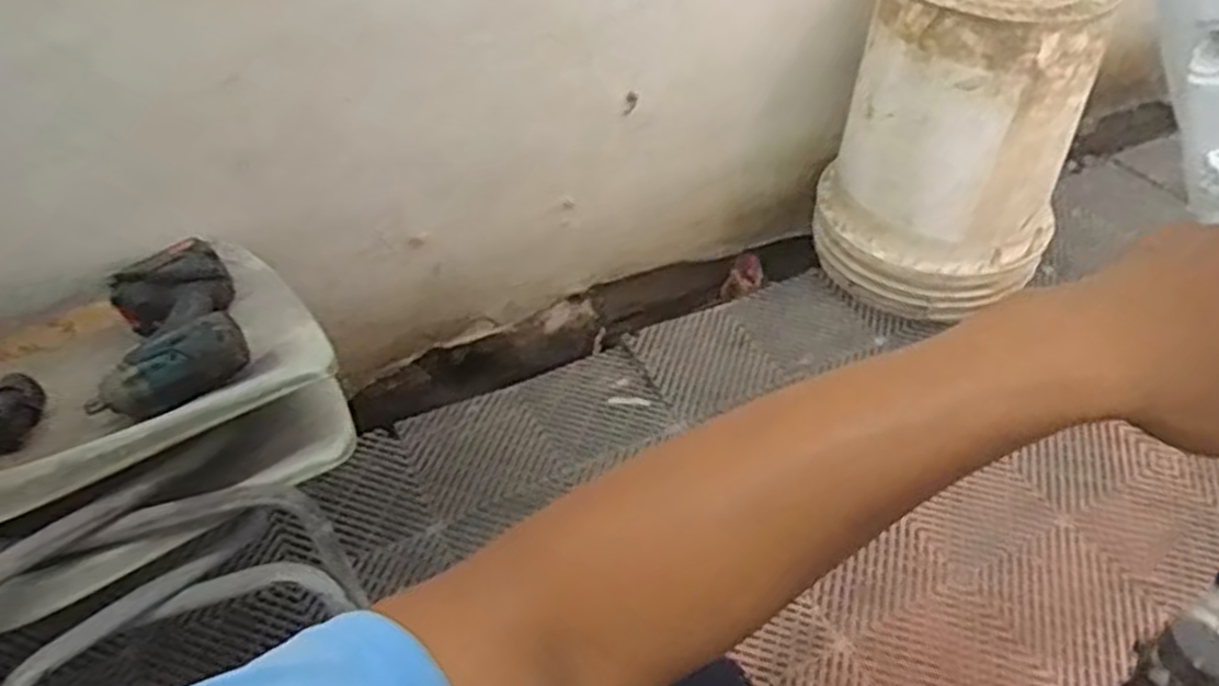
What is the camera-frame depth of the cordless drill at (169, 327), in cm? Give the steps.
Opposite edges: (167, 248), (167, 412)
Physical size across the line of sight ≈ 16.6 cm
Size in the image = 412 - 248 = 164 px
Focal length ≈ 870 px
Depth = focal length · physical size / size in the image = 870 · 16.6 / 164 = 88.1 cm
